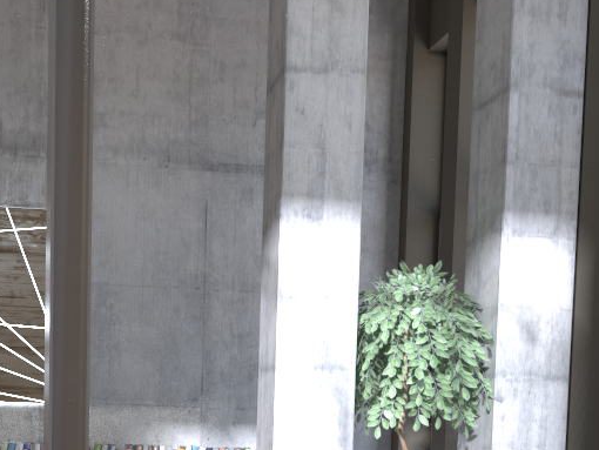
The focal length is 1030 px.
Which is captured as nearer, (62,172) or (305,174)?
(62,172)

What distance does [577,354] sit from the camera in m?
5.36

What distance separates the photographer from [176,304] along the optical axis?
8.36m

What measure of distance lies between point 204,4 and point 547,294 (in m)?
4.45

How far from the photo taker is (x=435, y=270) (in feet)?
17.9

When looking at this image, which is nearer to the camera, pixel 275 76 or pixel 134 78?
pixel 275 76

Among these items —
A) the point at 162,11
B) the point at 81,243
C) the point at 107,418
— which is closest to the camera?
the point at 81,243

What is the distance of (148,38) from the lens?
28.3ft

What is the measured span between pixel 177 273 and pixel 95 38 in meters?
1.91

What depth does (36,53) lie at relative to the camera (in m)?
8.40

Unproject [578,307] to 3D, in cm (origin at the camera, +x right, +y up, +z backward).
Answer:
(144, -42, -539)

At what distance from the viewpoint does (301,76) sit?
525 cm

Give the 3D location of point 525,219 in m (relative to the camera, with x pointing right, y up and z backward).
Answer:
(1.15, 0.02, -5.40)

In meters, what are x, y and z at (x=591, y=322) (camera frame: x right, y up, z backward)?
(1.51, -0.50, -5.40)

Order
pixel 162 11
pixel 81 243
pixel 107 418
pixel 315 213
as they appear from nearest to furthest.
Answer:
pixel 81 243 → pixel 315 213 → pixel 107 418 → pixel 162 11

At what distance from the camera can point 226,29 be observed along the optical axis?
876cm

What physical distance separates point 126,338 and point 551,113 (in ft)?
13.4

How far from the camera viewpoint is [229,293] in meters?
8.46

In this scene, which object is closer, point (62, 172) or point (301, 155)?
point (62, 172)

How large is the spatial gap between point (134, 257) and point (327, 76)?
352 cm

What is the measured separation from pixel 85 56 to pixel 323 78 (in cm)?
369

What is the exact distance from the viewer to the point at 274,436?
498 cm

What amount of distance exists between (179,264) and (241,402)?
122 cm
